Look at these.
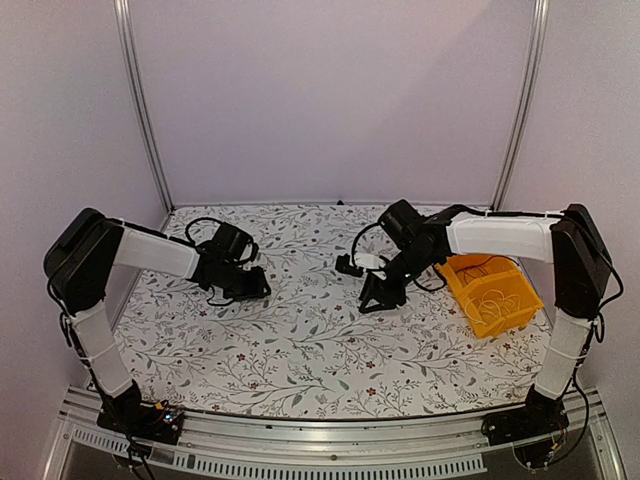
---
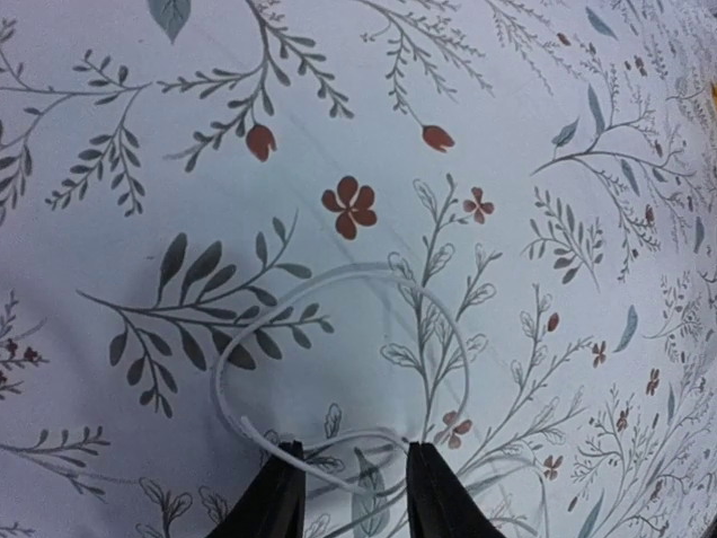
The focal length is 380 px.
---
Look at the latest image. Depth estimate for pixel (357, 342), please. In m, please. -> About 0.107 metres.
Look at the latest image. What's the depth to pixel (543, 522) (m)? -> Around 0.135 metres.
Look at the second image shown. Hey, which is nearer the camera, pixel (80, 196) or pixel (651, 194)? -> Pixel (80, 196), I think.
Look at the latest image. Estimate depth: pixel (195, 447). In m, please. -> I'd say 0.090 metres.
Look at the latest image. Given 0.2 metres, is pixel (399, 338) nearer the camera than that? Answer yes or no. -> yes
